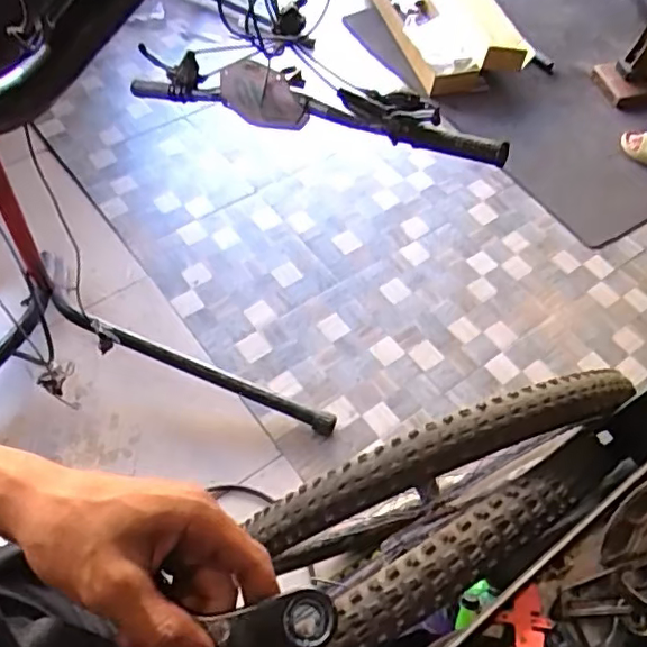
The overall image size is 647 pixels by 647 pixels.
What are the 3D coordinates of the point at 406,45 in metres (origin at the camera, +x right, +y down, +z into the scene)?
(0.265, -0.894, 2.086)

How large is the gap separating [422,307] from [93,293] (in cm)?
82.7

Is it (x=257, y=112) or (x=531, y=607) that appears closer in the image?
(x=531, y=607)

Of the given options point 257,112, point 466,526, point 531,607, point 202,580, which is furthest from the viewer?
point 257,112

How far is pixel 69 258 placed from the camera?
5.080 ft

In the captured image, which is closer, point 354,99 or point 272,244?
point 354,99

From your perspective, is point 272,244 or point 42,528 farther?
point 272,244

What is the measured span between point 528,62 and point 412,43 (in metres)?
0.37

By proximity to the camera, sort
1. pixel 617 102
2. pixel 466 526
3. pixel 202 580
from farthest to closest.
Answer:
pixel 617 102 → pixel 466 526 → pixel 202 580

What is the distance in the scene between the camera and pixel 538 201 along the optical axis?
191.0cm

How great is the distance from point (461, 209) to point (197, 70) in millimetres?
999

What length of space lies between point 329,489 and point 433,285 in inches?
41.29

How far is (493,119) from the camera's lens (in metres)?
2.04

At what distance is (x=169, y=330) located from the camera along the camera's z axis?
1.57 metres

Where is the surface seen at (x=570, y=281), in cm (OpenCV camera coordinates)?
(65.6, -11.2, 172.7)

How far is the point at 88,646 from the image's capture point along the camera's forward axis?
1.390 feet

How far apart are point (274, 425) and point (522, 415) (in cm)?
79.5

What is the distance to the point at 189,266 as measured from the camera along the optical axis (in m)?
1.66

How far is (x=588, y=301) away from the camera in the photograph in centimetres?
169.7

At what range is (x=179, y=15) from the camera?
7.183 ft

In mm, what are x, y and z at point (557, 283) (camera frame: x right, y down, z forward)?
(623, -106, 1726)

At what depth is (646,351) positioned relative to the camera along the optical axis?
165.4 cm

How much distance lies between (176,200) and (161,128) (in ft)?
0.81
